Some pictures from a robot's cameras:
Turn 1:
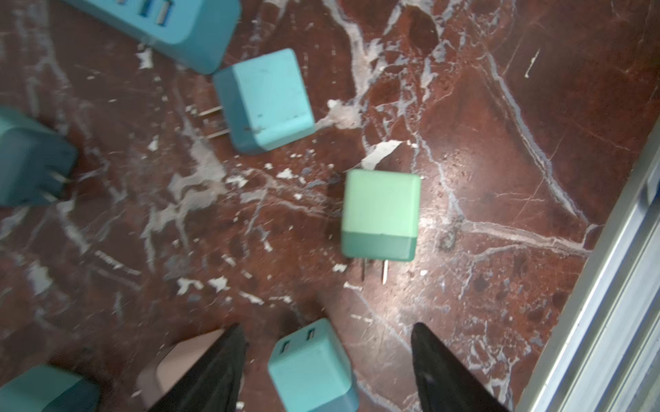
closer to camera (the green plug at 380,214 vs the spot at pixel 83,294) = The green plug at 380,214.
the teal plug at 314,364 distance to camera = 132 mm.
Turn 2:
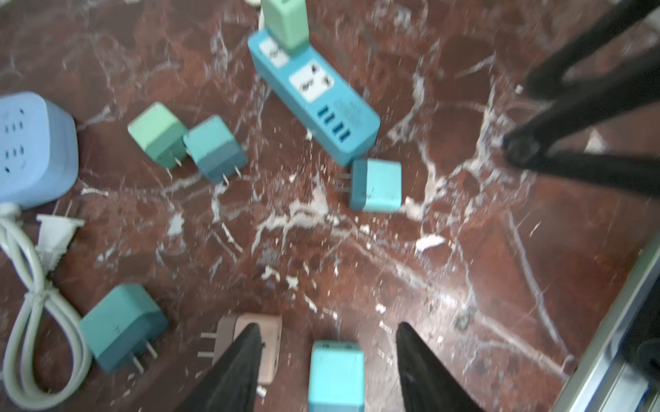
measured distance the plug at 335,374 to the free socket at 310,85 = 235 mm.
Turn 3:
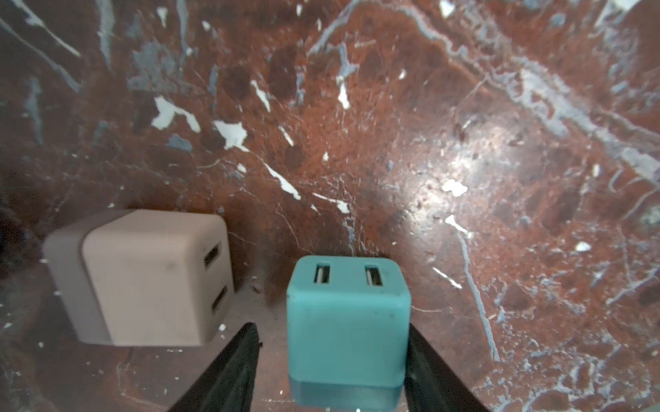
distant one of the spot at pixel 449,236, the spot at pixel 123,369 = The spot at pixel 123,369.
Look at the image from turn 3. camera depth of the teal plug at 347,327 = 73 mm.
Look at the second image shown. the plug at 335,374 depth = 171 mm.
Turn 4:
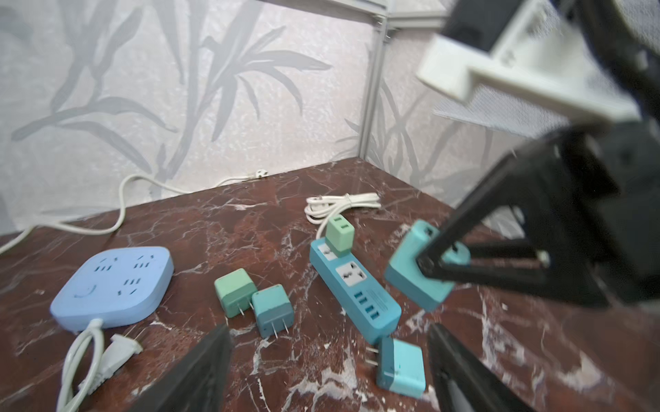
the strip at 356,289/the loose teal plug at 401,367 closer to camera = The loose teal plug.
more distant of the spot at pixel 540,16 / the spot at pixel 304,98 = The spot at pixel 304,98.
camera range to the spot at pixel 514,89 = 109 mm.
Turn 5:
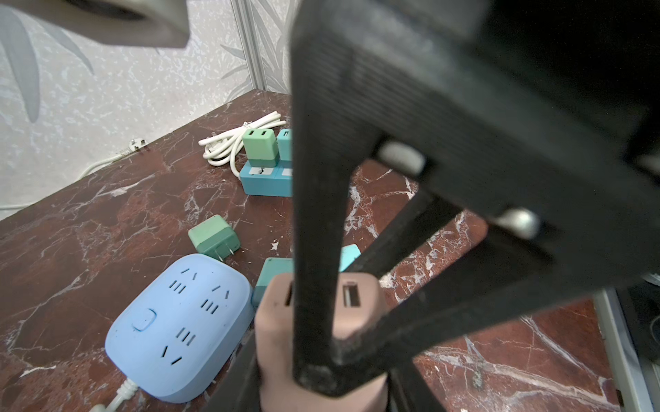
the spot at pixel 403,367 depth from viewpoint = 72 mm.
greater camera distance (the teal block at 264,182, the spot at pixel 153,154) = The spot at pixel 153,154.
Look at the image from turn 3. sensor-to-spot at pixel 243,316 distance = 107 mm.
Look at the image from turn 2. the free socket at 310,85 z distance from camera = 227 mm.
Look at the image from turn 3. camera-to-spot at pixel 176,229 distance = 75 mm.
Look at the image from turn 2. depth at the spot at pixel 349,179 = 226 mm.
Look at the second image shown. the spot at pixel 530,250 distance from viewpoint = 220 mm.
